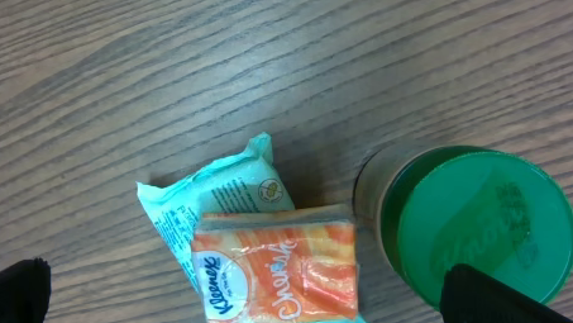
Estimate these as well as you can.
Question: How far laterally do the gripper fingers have to travel to be aligned with the pale teal packet at [235, 185]? (Unit: centimetres)
Answer: For the pale teal packet at [235, 185]: 0.7 cm to the left.

Question: How far laterally do the gripper fingers have to travel to be aligned with the orange packet at [272, 259]? (Unit: centimetres)
Answer: For the orange packet at [272, 259]: 1.1 cm to the right.

Question: How far laterally do the gripper fingers have to travel to be aligned with the green cap? (Unit: centimetres)
Answer: For the green cap: 8.9 cm to the right.

Question: how much further forward from the gripper tips to the orange packet at [272, 259]
(Unit: centimetres)
Answer: Still 7.5 cm.

Question: What is the forward (approach-axis) distance from the jaw tips to the green cap? (Unit: centimetres)
Answer: Around 5.5 cm to go.

